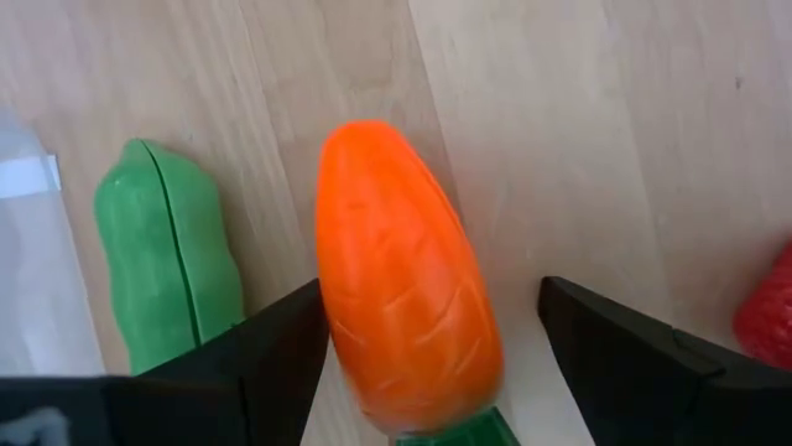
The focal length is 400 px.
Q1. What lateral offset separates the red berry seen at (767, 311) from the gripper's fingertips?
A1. The arm's lateral step to align the jaws with the red berry seen at (767, 311) is 72 mm to the right.

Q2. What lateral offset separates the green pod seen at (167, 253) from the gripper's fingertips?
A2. The arm's lateral step to align the jaws with the green pod seen at (167, 253) is 66 mm to the left.

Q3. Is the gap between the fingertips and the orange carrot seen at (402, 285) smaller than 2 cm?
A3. no

